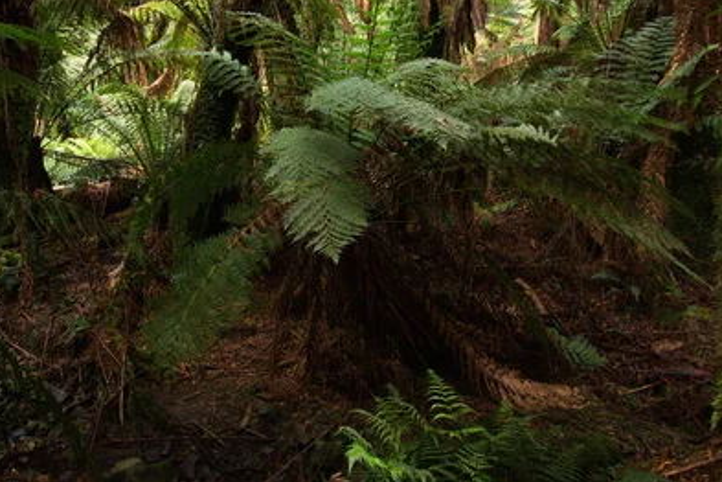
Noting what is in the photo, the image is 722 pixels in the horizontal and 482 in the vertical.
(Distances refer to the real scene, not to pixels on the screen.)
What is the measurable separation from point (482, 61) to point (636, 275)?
2.35 meters

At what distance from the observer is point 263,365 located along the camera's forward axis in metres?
2.67

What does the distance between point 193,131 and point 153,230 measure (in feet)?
2.48

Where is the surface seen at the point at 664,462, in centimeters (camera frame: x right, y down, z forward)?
(88, 64, 191)

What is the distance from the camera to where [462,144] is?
184 cm

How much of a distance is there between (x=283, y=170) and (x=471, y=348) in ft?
3.57

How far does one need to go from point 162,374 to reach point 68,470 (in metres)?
0.59

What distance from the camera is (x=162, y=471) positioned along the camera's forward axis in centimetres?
202

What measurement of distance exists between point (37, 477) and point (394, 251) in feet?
4.77

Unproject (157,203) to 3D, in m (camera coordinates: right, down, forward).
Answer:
(-0.76, -0.14, 2.18)

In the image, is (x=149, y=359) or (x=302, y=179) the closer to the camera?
(x=302, y=179)

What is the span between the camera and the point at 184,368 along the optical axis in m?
2.68

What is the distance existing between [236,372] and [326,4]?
75.0 inches

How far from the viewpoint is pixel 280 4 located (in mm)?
3748

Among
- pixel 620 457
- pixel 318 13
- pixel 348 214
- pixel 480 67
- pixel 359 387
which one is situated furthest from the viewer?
pixel 480 67

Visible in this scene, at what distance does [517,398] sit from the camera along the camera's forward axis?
221 cm

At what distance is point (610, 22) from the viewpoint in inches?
194

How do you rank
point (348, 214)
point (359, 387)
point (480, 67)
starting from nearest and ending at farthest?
point (348, 214) → point (359, 387) → point (480, 67)

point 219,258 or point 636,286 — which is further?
point 636,286

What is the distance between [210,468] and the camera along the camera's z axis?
2.09 metres

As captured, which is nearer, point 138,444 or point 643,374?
point 138,444

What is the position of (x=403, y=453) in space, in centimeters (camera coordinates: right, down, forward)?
(11, 56, 168)

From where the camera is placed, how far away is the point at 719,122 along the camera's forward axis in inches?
137
